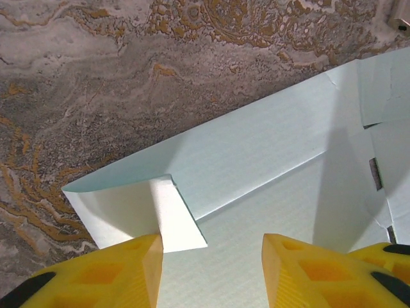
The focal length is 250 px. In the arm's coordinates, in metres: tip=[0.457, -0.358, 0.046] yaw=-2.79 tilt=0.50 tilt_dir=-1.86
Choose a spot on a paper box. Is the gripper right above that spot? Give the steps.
Paper box: at (256, 147)
Spot straight below the gripper: (201, 236)
Offset right in the image ≈ 0.029 m
Offset up in the image ≈ 0.037 m
Image right, in the arm's axes = (cos(yaw), sin(yaw)) = (cos(-2.79), sin(-2.79)) = (-0.939, -0.344)
Image up, in the arm's axes = (-sin(yaw), cos(yaw)) = (0.344, -0.939)
Move = offset right × image right + offset up × image up = 0.029 × (-0.939, -0.344) + 0.037 × (0.344, -0.939) = (-0.015, -0.045) m
Target = tip + move = (0.457, -0.358) + (-0.015, -0.045) = (0.442, -0.403) m
Distance to move = √((-0.015)² + (-0.045)²) = 0.047 m
Lined up (within 0.02 m)? 0.047 ≥ 0.02, so no
